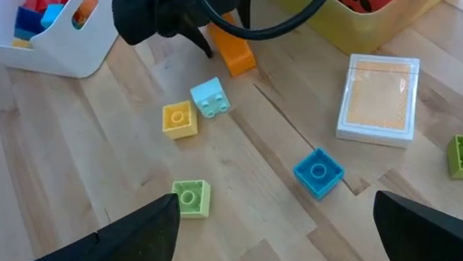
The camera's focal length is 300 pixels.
Printed on a clear overhead transparency and flipped over, which side of the blue block located at (318, 172) would the yellow block located at (180, 114) show up on, right or left?
Right

If this photo were flipped left-to-right, would the blue block located at (318, 172) appear to the right or left of the light-blue block located at (210, 98)?
Left

Which direction in the camera image, right or left, would you advise sending the gripper so it ends up nearer the yellow block located at (180, 114)?
Left

To grab the light-blue block located at (210, 98), should the operator jog the gripper to the right or left, as seen in the camera image?
Left

